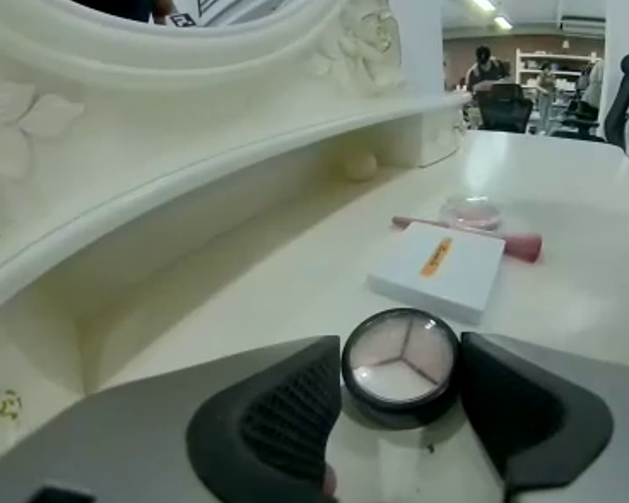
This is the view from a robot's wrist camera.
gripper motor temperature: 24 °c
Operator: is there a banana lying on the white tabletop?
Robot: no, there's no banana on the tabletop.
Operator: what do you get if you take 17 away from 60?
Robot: 43
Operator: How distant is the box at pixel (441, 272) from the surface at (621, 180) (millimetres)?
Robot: Looks like 309 mm.
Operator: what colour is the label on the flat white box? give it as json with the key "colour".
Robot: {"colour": "orange"}
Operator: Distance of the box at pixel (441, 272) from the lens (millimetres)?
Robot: Depth: 137 mm.
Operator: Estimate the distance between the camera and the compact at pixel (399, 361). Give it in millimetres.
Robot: That's 91 mm.
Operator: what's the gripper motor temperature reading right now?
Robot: 24 °c
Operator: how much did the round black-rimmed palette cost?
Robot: can't tell from the photo
